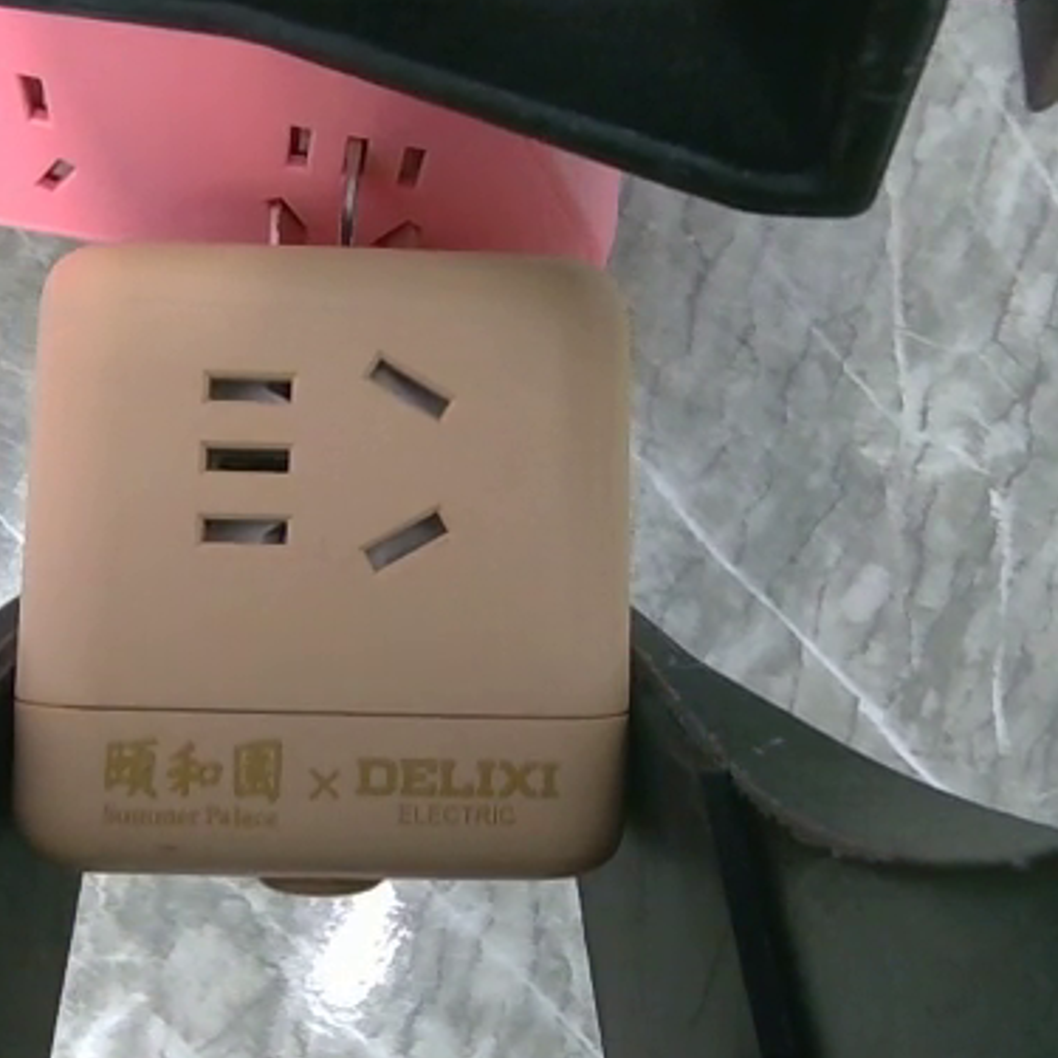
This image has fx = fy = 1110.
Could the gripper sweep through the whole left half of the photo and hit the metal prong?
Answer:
Yes.
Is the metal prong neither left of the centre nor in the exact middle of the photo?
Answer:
No.
